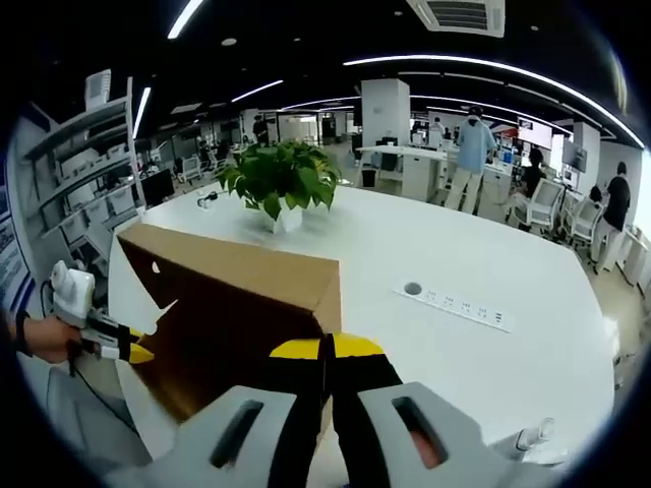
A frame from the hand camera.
- In this picture, how far from the camera is pixel [350, 131]?
- 542.7 cm
- I wonder if pixel [218, 201] is further away from the camera than pixel [277, 406]. Reply YES or NO.
- YES
- Between pixel [491, 315] and pixel [238, 125], which is at greater depth?
- pixel [238, 125]
- Check if pixel [375, 260] is closer to camera than pixel [341, 101]. Reply YES or NO.
- YES
